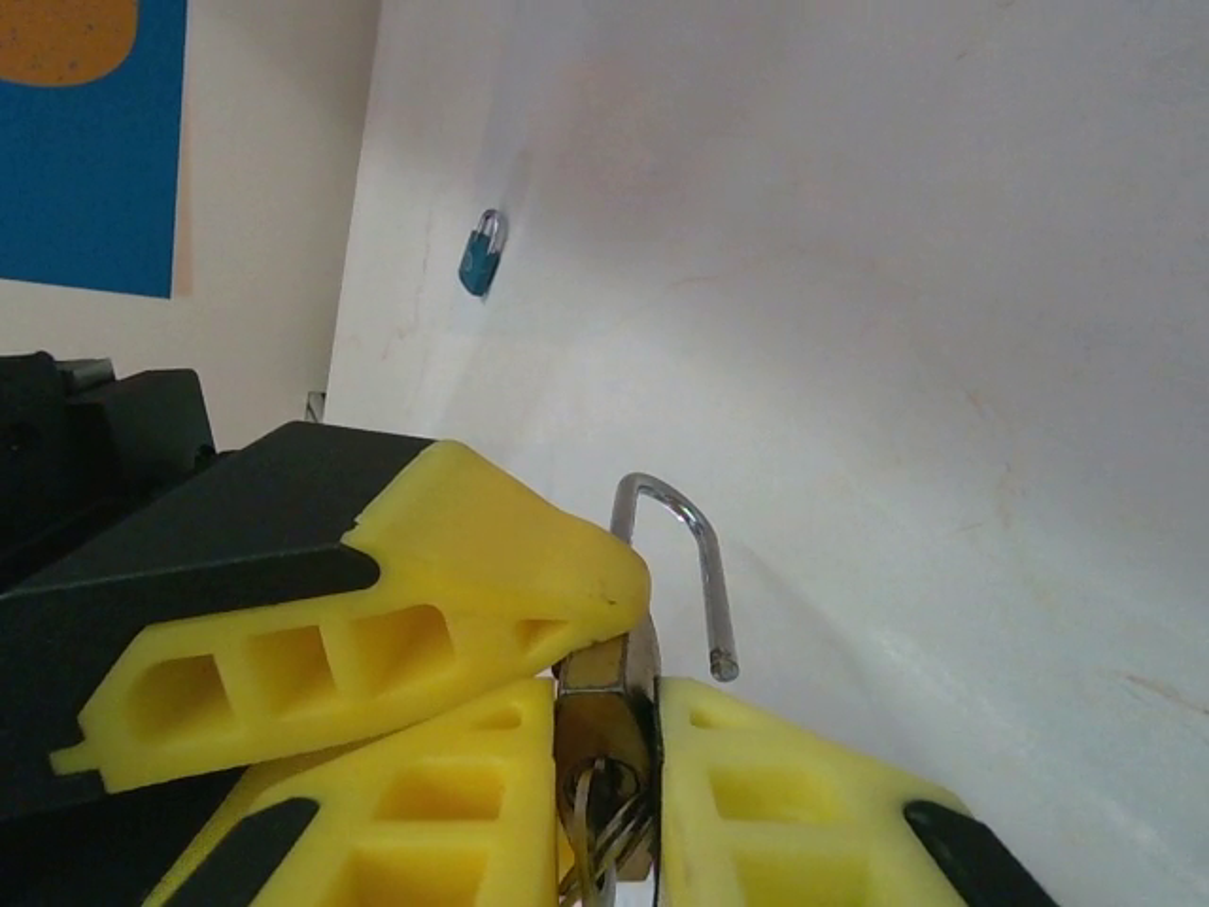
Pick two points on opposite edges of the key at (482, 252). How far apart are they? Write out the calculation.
Real size ~ 4.3 cm
Opposite edges: (470, 292), (497, 210)
Size in the image = sqrt((497 - 470)**2 + (292 - 210)**2) = 86 px
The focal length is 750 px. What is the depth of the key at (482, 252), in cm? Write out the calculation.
Distance = focal length * real size / size in the image = 750 * 4.3 / 86 = 37.5 cm
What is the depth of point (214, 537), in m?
0.08
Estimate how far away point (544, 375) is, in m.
0.33
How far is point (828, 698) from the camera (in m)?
0.20
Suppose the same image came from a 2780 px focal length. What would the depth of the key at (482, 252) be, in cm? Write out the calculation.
Distance = focal length * real size / size in the image = 2780 * 4.3 / 86 = 139.0 cm
